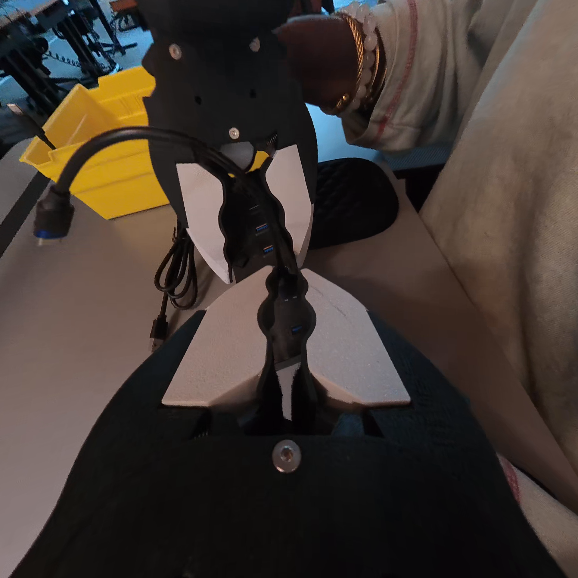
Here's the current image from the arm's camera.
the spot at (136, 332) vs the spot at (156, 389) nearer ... The spot at (156, 389)
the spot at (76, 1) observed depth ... 2618 mm
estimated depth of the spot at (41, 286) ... 306 mm
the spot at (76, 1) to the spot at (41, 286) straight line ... 4344 mm
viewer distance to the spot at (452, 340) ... 191 mm
